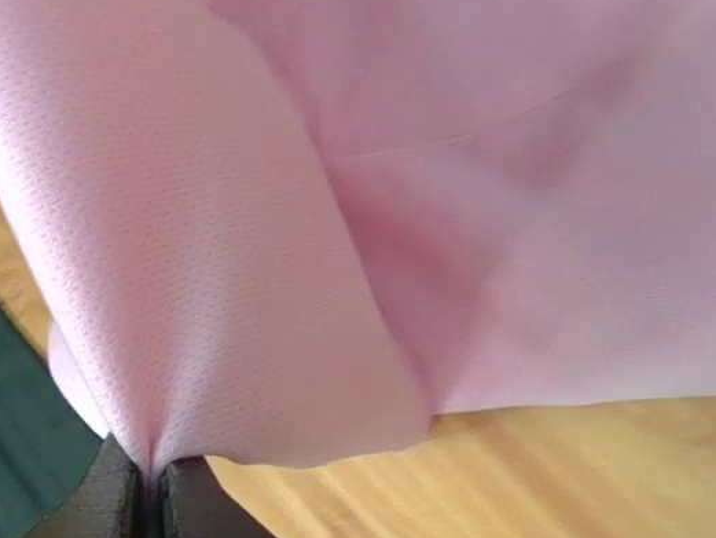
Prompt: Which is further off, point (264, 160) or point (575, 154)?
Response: point (575, 154)

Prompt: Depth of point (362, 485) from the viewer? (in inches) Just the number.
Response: 11.3

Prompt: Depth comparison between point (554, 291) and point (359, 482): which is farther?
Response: point (359, 482)

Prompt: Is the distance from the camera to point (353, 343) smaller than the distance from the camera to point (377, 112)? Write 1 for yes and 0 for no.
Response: 1

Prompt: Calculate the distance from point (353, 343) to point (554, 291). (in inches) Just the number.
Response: 3.3

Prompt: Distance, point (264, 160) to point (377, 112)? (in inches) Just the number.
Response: 4.3

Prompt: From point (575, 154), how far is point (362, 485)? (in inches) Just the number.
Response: 4.7

